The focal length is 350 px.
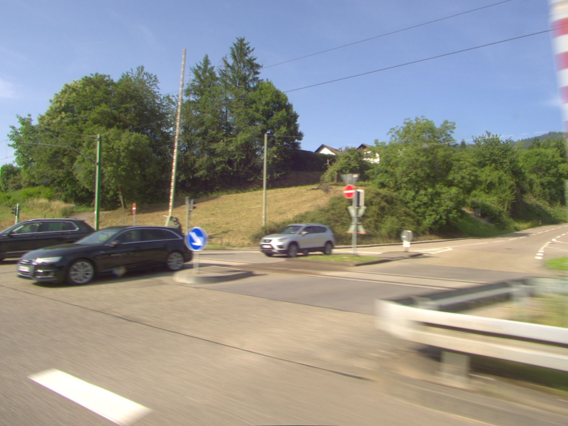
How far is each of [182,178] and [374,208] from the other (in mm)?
24149

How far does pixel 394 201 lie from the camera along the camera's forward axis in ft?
130

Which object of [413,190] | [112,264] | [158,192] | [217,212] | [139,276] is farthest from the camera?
[158,192]

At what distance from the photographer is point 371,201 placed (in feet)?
120

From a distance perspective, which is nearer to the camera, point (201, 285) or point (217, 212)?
point (201, 285)

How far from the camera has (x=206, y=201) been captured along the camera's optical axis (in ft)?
131

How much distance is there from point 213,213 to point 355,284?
26.9 metres

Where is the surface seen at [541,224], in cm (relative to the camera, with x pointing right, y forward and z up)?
(5570, 7370, -231)

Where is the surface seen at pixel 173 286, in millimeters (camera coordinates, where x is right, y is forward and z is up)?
(-2646, 8385, -1697)

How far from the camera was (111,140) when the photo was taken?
3715cm

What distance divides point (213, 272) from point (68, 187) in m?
44.5

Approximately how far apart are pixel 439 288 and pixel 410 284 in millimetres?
715

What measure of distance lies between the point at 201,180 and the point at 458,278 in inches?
1648

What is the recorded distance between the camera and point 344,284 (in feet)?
28.6

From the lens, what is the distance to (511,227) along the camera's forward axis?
56.3 meters

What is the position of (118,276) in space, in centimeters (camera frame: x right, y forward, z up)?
(-475, 1012, -175)

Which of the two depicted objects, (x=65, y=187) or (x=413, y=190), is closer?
(x=413, y=190)

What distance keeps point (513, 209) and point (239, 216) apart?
6502 cm

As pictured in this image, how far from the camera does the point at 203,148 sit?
46.4 metres

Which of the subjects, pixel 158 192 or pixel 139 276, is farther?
pixel 158 192

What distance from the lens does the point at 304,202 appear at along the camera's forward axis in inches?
1374

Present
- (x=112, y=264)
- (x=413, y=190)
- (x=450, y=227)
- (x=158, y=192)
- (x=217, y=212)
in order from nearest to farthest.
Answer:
(x=112, y=264) → (x=217, y=212) → (x=413, y=190) → (x=450, y=227) → (x=158, y=192)

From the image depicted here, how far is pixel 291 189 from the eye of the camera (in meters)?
41.5
